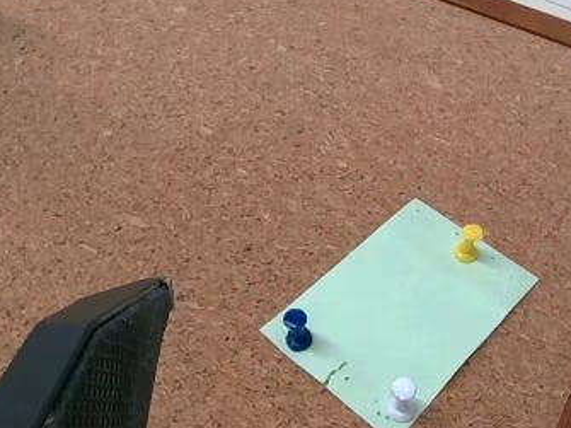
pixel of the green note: (404, 312)
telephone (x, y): Not in view
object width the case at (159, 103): Not in view
